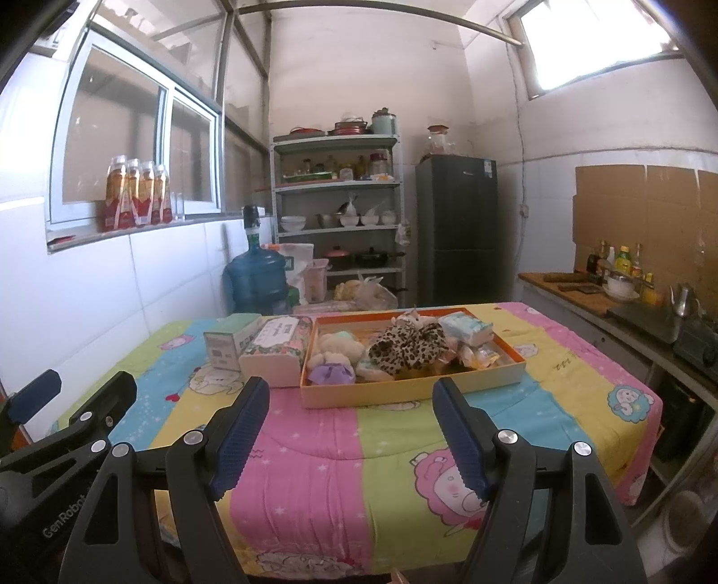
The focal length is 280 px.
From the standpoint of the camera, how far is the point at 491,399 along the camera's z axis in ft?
0.996

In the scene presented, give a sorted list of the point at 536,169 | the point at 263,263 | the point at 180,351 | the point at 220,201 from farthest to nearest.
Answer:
the point at 536,169
the point at 220,201
the point at 263,263
the point at 180,351

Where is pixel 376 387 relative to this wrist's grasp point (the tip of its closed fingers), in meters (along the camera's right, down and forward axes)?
(0.025, 0.055, 0.182)

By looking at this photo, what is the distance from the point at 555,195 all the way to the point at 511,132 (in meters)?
0.723

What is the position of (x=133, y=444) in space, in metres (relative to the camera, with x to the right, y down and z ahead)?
(-0.273, 0.171, 0.229)

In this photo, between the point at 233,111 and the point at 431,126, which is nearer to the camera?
the point at 233,111

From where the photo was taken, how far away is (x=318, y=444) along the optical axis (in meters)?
0.263

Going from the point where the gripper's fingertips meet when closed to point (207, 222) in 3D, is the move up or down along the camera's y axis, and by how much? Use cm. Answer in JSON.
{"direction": "up", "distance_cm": 37.0}

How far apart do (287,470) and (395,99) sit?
2773mm

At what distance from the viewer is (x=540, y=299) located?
1043 mm

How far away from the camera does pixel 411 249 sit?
2.342 meters

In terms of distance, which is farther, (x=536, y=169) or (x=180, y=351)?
(x=536, y=169)

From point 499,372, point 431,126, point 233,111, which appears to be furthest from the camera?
point 431,126

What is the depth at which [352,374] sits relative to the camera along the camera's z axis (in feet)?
1.137

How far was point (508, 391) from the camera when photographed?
31.0 cm

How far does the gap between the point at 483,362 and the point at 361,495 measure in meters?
0.239

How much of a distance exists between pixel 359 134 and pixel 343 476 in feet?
7.397

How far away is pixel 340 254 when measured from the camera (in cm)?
220.6

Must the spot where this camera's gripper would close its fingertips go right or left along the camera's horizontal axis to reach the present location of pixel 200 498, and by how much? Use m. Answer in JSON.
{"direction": "left", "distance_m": 0.039}

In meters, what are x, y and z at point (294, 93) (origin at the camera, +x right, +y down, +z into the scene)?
(-0.545, -1.968, 1.951)

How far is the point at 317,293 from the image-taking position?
5.413 feet

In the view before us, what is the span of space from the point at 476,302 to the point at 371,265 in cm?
90.4

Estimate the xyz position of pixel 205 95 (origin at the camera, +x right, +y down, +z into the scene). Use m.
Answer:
(-0.687, -0.983, 0.862)

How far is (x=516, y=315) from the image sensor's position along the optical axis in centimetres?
55.8

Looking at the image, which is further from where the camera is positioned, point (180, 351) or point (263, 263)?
point (263, 263)

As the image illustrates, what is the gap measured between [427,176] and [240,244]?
4.685ft

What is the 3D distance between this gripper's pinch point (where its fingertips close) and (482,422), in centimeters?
6.5
